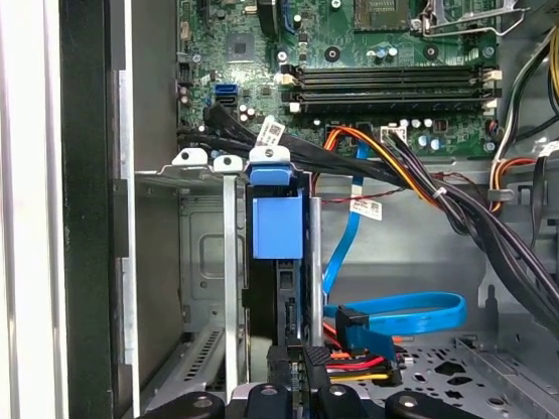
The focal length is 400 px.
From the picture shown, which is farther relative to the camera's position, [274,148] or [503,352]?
[503,352]

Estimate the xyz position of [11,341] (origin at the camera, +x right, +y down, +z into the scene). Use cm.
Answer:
(-23.2, 11.5, 33.7)

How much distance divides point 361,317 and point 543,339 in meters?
0.161

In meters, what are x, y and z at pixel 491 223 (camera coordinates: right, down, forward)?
(0.123, 0.008, 0.234)

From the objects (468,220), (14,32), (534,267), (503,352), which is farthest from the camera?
(14,32)

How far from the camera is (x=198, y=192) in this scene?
0.325 metres

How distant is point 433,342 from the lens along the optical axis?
0.322 metres

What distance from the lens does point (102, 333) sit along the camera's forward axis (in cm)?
15.6

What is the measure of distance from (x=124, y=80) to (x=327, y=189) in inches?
7.81

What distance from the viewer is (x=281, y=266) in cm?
17.6

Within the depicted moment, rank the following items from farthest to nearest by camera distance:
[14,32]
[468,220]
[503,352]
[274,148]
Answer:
[14,32]
[503,352]
[468,220]
[274,148]

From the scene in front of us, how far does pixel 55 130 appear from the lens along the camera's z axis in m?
0.334

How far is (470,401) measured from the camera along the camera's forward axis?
23.2cm

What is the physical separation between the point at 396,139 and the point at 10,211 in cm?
32.1

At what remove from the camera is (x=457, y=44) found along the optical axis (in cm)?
30.8

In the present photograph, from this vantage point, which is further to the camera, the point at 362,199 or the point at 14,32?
the point at 14,32

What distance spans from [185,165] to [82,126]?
0.142 ft

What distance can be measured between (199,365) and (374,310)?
0.112 meters

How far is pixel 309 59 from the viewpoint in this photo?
0.310m

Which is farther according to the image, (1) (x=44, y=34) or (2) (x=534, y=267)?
(1) (x=44, y=34)

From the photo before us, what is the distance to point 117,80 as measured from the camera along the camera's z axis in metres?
0.160

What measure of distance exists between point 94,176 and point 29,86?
245 millimetres

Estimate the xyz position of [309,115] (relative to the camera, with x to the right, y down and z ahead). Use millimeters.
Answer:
(23, -72, 305)
